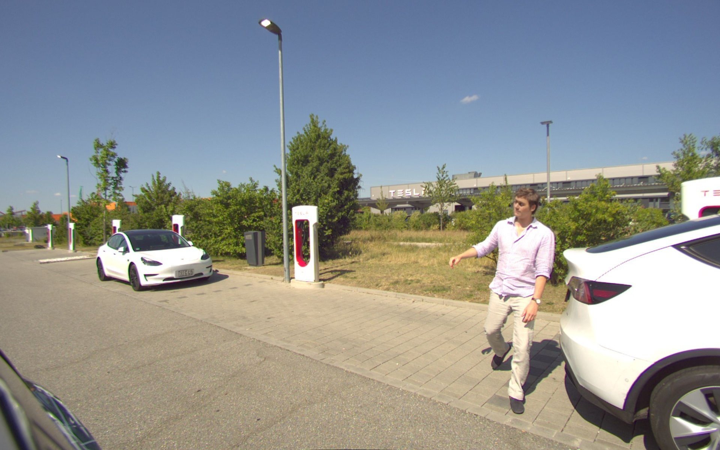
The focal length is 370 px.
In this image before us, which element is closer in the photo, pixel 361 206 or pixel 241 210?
pixel 241 210

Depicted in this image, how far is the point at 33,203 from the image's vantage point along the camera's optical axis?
51749 mm

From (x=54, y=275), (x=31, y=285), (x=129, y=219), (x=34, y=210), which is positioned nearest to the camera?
(x=31, y=285)

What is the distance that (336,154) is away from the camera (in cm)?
1602

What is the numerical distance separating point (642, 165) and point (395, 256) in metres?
60.4

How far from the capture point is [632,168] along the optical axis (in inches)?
2204

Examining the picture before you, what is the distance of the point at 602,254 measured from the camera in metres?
2.64

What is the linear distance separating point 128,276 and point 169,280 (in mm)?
1272

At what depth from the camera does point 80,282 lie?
10779 millimetres

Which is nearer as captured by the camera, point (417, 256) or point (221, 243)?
point (417, 256)

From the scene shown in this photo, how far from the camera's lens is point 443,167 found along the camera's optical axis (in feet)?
99.8

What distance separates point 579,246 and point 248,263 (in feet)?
40.0

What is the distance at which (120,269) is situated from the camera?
9.83 m

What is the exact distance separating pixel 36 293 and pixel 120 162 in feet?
45.3

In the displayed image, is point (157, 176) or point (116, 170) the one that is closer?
point (116, 170)

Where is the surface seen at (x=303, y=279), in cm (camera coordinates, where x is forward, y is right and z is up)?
(851, -116, -124)

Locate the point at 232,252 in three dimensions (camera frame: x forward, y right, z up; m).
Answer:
(14.73, -4.80, -1.10)

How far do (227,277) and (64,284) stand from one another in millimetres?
4380

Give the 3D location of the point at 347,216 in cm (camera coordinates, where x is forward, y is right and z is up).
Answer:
(1602, -28, 30)

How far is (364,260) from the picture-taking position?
41.2 ft

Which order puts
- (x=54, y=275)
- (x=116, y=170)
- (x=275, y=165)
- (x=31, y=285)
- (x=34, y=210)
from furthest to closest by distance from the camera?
1. (x=34, y=210)
2. (x=116, y=170)
3. (x=275, y=165)
4. (x=54, y=275)
5. (x=31, y=285)

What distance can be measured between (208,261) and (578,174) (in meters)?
65.0

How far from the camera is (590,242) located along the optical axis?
3104 millimetres
